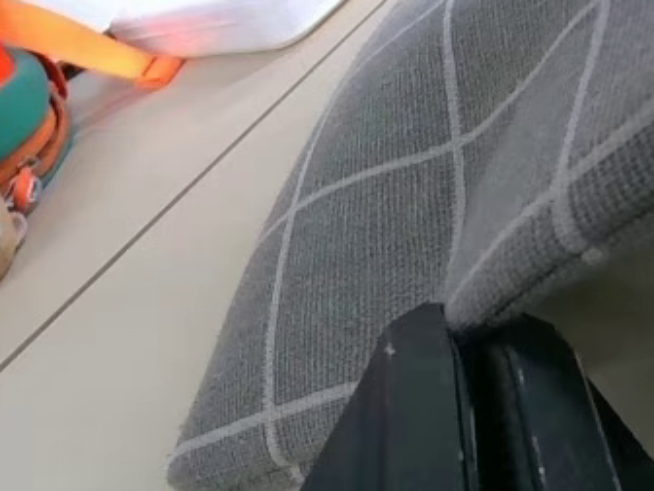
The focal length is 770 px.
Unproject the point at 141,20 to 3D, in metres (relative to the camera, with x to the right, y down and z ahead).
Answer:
(-0.093, -0.113, 0.403)

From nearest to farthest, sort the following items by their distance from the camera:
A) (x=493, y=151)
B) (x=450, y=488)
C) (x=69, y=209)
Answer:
(x=450, y=488)
(x=493, y=151)
(x=69, y=209)

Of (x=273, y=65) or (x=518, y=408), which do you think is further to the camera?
(x=273, y=65)

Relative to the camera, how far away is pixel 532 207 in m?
0.074

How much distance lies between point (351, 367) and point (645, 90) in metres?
0.057

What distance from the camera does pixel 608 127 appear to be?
69 millimetres

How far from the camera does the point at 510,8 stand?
0.129m

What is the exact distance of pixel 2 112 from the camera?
35.5 cm

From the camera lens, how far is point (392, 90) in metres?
0.142

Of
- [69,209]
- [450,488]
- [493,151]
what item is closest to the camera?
[450,488]

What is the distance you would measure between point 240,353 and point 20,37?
0.327 m

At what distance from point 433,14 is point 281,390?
3.04 inches

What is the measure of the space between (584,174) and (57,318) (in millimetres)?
235

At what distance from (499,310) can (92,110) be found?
40.2 cm

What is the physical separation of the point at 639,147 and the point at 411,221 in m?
0.059

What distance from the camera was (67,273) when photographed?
290mm

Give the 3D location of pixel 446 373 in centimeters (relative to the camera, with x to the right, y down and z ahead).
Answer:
(1.1, 1.2, 7.0)

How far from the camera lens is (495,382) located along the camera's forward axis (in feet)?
0.230

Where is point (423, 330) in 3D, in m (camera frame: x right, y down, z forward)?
(0.010, 0.008, 0.076)

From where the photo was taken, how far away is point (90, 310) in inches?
10.31

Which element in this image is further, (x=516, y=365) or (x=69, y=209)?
(x=69, y=209)

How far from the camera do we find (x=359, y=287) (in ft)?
0.393

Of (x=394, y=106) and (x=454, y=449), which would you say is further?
(x=394, y=106)
